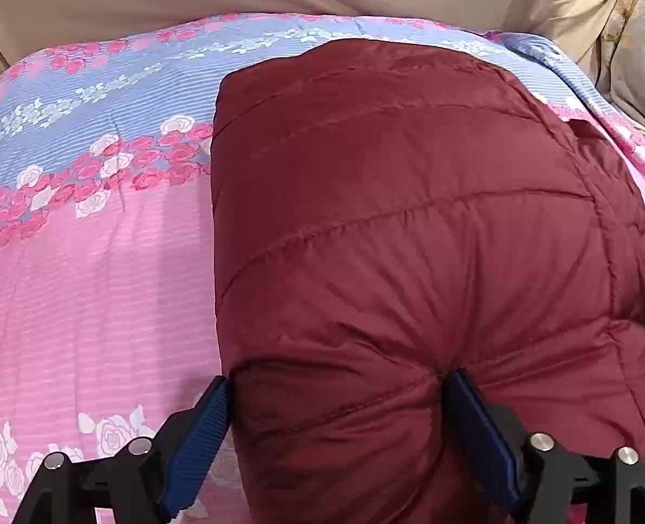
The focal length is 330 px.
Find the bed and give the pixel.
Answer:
[46,282]

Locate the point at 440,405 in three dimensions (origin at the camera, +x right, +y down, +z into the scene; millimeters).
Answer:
(39, 47, 99)

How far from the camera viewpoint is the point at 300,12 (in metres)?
0.43

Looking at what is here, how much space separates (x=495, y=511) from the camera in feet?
0.23

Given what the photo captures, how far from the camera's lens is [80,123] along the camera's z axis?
298mm

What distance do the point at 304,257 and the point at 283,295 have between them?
0.046ft

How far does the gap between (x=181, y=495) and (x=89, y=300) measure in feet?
0.51

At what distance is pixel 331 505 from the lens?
0.253ft

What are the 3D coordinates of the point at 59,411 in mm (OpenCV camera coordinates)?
(-140, 74, 122)

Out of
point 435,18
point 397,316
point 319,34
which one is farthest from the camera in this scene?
point 435,18

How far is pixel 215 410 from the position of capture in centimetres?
9.3

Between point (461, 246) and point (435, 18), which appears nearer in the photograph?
point (461, 246)

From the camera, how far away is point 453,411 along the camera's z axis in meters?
0.09

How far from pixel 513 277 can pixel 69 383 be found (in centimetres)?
21.7

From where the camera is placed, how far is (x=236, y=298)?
11.4 centimetres

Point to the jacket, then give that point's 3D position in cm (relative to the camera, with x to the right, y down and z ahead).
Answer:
[409,271], at (2.8, 0.3, 10.7)

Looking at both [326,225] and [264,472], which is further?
[326,225]

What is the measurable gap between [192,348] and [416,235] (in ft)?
0.39

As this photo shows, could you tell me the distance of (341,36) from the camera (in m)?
0.39
